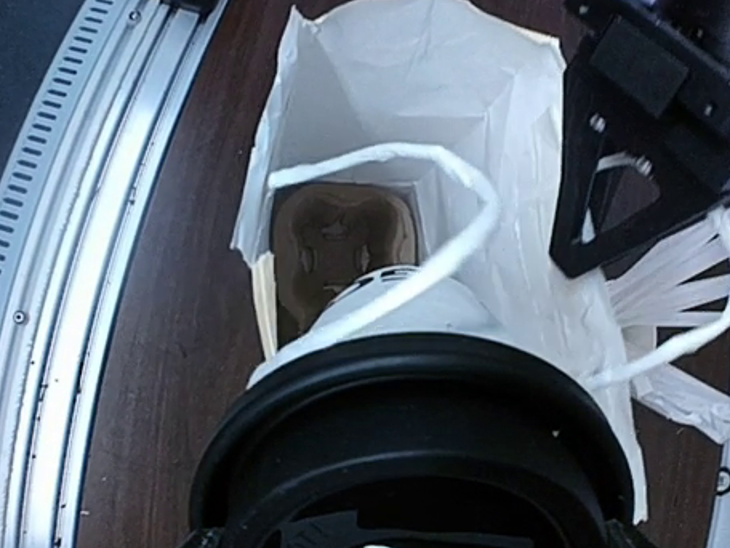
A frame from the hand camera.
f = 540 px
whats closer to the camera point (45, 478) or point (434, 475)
point (434, 475)
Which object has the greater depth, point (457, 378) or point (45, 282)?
point (45, 282)
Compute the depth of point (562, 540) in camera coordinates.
7.7cm
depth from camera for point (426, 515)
7.9cm
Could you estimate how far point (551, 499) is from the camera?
7.4cm
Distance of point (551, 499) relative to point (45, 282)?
40.7cm
